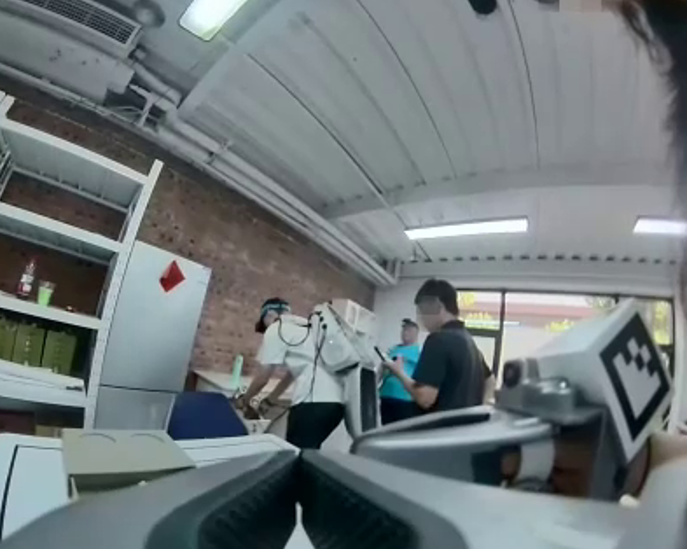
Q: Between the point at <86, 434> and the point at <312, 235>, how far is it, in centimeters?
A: 301.3 centimeters.
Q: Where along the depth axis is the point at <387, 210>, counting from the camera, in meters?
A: 2.913 meters.
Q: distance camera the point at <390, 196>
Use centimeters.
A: 283.0 centimeters.
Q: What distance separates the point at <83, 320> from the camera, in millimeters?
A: 903 millimeters.
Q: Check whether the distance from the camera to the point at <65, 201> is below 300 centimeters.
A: Yes.
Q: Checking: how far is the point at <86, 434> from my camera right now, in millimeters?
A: 307 millimeters.
